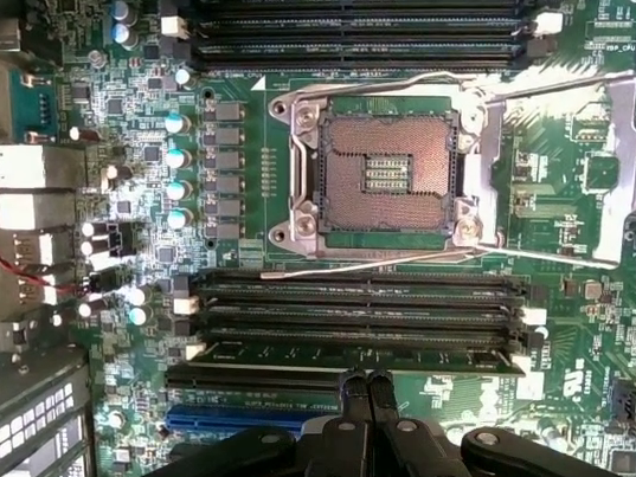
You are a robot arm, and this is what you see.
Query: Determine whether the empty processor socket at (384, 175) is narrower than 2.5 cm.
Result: No.
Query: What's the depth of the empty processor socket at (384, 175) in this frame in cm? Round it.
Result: About 20 cm.
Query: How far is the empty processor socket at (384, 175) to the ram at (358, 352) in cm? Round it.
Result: About 8 cm.
